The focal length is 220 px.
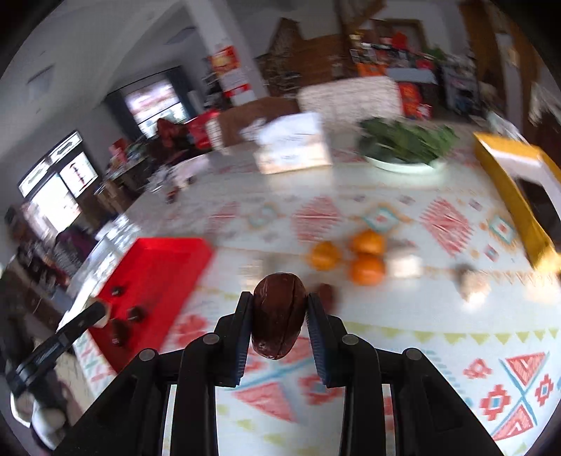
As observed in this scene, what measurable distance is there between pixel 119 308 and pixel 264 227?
310mm

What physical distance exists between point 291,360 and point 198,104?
7519mm

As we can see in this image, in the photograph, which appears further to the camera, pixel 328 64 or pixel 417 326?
pixel 328 64

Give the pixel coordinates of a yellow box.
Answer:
(515, 196)

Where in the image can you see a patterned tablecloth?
(438, 336)

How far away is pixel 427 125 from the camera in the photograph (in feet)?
1.38

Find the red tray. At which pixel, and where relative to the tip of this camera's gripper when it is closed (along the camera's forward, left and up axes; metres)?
[154,266], offset (0.232, 0.235, -0.010)

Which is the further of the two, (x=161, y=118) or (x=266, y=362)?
(x=161, y=118)

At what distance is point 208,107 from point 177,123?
950mm

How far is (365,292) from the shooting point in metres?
0.20

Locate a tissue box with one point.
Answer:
[292, 147]

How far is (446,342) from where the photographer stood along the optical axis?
0.13m

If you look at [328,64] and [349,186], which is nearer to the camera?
[349,186]

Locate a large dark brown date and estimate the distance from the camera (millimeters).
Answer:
[278, 315], 101 millimeters

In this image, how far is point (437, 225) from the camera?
8.37 inches

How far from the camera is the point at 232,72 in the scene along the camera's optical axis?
6.442 feet

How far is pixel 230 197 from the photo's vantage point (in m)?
0.44

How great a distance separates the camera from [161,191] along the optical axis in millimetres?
712

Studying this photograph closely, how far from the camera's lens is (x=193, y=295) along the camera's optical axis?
0.899 ft

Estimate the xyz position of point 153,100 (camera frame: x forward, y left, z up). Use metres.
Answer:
(4.482, 3.582, 4.114)

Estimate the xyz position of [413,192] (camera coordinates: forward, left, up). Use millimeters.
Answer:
(266, -201, 73)

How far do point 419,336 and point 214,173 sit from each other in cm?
63.1
